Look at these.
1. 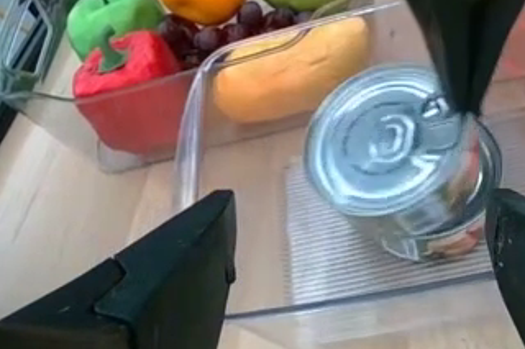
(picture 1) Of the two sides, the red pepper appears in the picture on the left.
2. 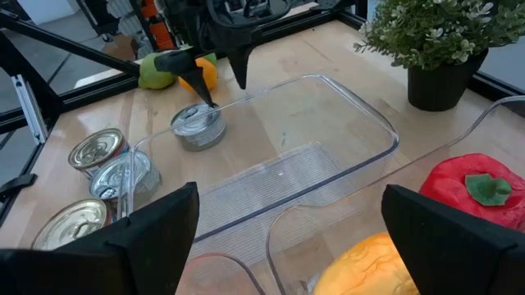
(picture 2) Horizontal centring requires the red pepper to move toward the left.
